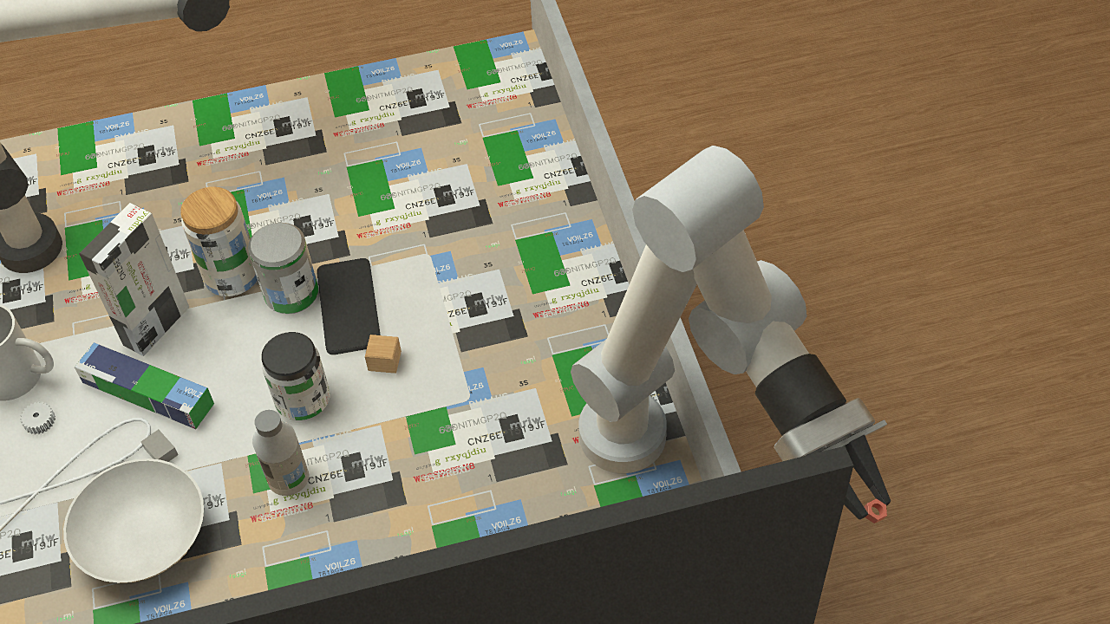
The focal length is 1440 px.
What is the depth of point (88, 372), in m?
1.842
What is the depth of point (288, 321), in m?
1.927
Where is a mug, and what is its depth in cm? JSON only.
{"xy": [18, 359], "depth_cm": 183.0}
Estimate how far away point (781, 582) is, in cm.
136.6
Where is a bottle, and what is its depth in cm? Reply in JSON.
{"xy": [279, 454], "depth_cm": 169.4}
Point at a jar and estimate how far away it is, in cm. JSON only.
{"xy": [218, 240], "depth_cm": 185.7}
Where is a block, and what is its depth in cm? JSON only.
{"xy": [159, 446], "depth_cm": 179.4}
